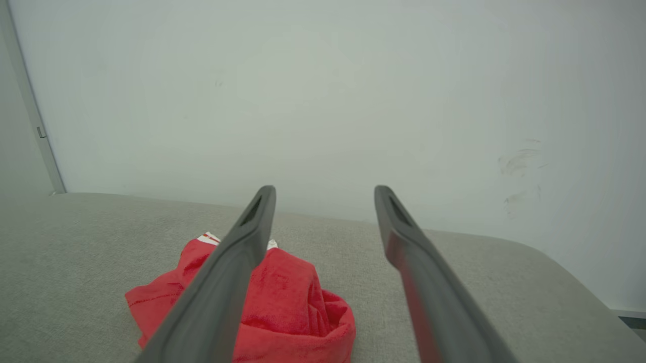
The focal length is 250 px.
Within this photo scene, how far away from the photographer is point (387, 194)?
97mm

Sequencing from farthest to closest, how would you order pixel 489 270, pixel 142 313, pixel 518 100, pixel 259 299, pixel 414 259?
pixel 518 100 > pixel 489 270 > pixel 142 313 > pixel 259 299 > pixel 414 259

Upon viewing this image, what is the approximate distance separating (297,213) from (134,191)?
1.788ft

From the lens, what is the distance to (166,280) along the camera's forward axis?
0.274m

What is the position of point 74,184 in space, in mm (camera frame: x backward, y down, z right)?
(-819, 22, -858)

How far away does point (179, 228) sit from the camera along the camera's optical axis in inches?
16.69

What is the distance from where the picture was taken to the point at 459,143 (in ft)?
1.898

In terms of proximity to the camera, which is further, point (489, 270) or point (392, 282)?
point (489, 270)

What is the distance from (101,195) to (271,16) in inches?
23.12

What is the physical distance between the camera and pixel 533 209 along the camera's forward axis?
595 millimetres

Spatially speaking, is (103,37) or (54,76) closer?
(103,37)

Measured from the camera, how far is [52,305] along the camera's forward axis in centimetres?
25.9

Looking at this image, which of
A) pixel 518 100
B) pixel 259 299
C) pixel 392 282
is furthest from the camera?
pixel 518 100

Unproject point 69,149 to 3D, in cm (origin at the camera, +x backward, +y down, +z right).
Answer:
(-77.6, -9.6, -83.4)

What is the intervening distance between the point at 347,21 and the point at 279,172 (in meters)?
0.397

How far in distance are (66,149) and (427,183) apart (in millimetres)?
1128

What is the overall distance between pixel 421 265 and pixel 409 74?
1.881 ft

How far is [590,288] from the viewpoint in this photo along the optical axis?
0.631m

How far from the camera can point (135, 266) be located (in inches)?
12.78

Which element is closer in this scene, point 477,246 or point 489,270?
point 489,270

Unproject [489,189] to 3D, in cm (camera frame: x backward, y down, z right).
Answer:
(-59.8, 2.7, 41.5)

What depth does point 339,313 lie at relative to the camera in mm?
232

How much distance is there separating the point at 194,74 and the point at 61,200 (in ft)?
1.381
